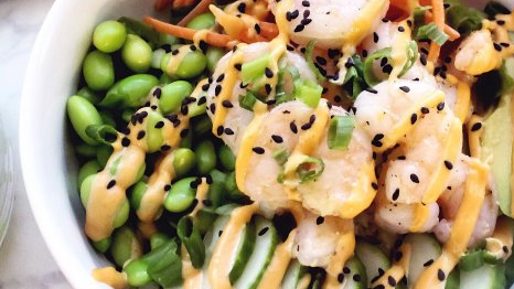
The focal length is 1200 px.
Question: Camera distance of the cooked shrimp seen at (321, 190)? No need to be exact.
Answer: 35cm

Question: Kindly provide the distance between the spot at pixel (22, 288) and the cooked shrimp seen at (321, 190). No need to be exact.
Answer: 12cm

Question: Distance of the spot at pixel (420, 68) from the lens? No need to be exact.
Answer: 37cm

